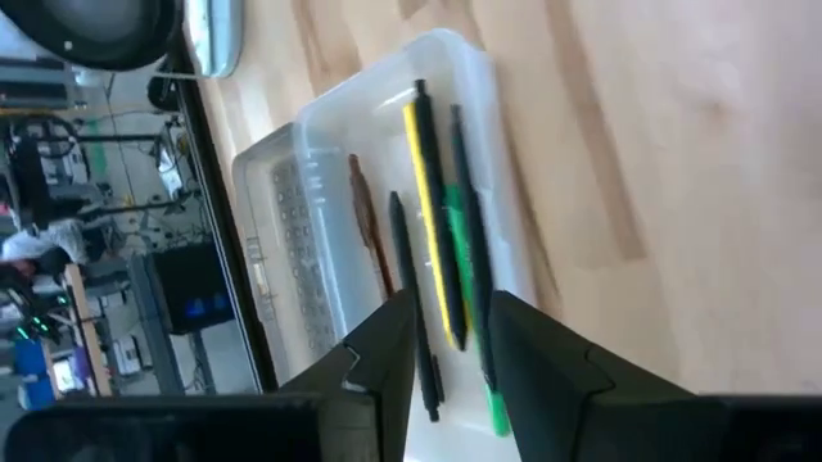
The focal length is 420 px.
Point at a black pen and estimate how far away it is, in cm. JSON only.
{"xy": [427, 359], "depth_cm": 25.9}
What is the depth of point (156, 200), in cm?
292.6
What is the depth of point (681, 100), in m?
0.16
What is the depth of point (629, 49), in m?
0.16
